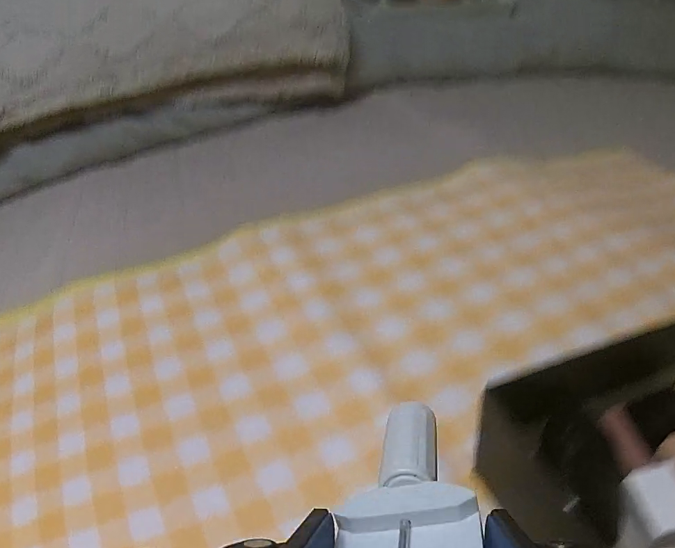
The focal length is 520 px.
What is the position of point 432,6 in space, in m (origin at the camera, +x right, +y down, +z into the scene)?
(0.153, -0.511, 0.869)

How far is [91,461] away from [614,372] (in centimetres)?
32.1

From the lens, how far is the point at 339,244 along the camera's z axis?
1.526ft

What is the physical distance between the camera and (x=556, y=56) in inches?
37.44

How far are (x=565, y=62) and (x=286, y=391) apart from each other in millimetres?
965

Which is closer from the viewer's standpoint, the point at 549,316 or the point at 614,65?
the point at 549,316

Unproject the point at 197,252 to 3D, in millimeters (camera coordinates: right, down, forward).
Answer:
(-131, -25, 480)

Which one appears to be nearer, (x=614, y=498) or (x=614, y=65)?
(x=614, y=498)

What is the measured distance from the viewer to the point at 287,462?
0.931 feet

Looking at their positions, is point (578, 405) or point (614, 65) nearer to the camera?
point (578, 405)

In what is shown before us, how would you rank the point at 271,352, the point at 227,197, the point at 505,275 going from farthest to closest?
the point at 227,197
the point at 505,275
the point at 271,352

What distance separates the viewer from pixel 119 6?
642 mm

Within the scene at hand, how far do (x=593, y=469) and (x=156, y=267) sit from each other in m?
0.395

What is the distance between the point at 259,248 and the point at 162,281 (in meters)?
0.091

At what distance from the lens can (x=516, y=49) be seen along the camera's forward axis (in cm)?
92.3

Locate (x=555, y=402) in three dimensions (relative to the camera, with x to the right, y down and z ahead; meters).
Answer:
(0.116, 0.066, 0.253)

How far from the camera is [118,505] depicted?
259 mm

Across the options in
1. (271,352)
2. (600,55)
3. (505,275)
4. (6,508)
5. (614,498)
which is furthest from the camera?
(600,55)

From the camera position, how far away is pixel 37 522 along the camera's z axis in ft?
0.808

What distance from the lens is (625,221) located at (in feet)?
1.526

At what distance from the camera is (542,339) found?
0.345m

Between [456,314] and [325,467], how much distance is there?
15.8cm

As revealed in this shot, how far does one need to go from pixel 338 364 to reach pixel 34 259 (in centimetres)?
39.0
